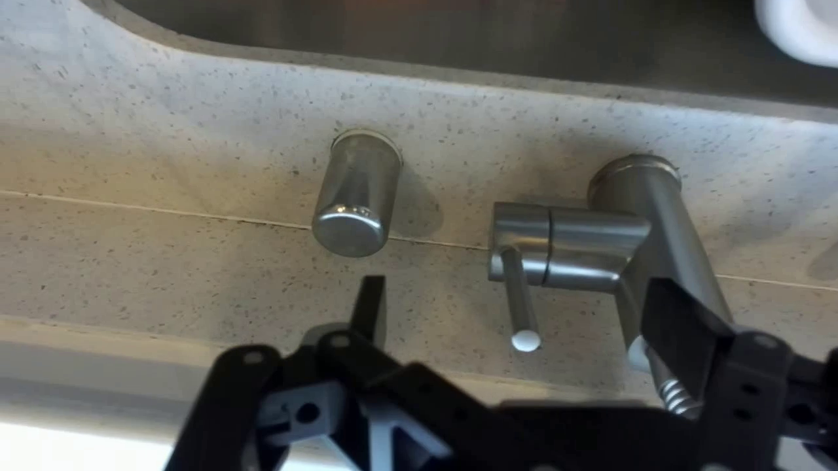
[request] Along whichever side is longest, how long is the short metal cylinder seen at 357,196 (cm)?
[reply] Approximately 7.7 centimetres.
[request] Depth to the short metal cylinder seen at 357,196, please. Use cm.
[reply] I'd say 25.6 centimetres.
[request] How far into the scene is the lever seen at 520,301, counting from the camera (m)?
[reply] About 0.193 metres from the camera.
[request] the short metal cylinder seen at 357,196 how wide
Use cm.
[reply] 4.1 centimetres, roughly.
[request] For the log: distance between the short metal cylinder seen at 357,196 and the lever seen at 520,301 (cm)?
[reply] Just about 10.8 centimetres.
